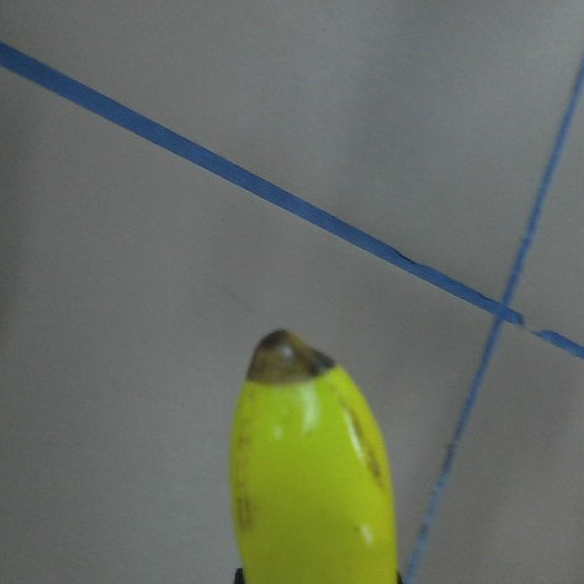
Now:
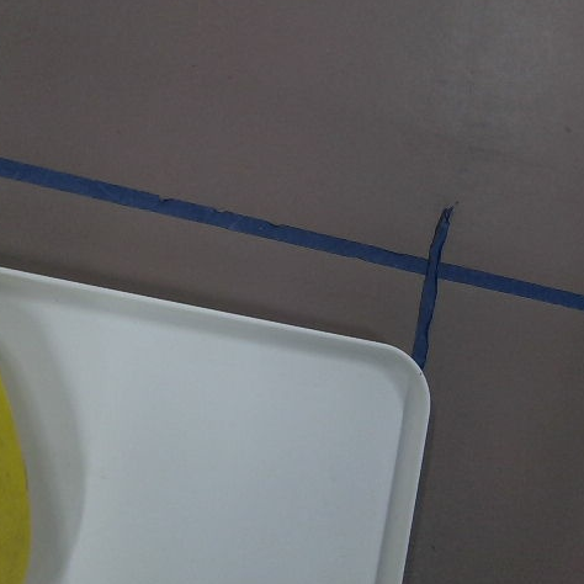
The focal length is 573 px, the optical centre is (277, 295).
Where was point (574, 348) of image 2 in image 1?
[108, 175]
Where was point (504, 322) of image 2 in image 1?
[5, 112]
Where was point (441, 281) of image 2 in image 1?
out of view
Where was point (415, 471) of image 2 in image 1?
out of view
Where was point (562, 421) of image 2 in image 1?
[70, 262]
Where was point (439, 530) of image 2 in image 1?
out of view
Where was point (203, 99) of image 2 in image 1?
out of view
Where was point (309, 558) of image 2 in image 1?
out of view
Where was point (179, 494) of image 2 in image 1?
out of view
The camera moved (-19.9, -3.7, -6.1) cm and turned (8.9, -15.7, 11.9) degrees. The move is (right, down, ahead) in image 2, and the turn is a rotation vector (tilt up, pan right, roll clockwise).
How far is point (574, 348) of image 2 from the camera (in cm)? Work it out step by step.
In image 1: (108, 175)
Lens distortion: small
With the camera's turn undone = (108, 175) rotated by (-8.9, 15.7, -11.9) degrees = (260, 288)
Shift in x = 260 - 574 = -314 px
Pixels from centre = 260 - 277 = -17 px
Depth = (focal length * move right - pixels from centre * move ahead) / shift = (573 * (-19.9) - (-17) * (-6.1)) / (-314) = (-11402.7 - 103.7) / (-314) = -11506.4 / (-314) = 36.6 cm
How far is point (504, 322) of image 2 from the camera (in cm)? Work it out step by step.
In image 1: (5, 112)
Lens distortion: small
With the camera's turn undone = (5, 112) rotated by (-8.9, 15.7, -11.9) degrees = (164, 255)
Shift in x = 164 - 504 = -340 px
Pixels from centre = 164 - 277 = -113 px
Depth = (focal length * move right - pixels from centre * move ahead) / shift = (573 * (-19.9) - (-113) * (-6.1)) / (-340) = (-11402.7 - 689.3) / (-340) = -12092 / (-340) = 35.6 cm
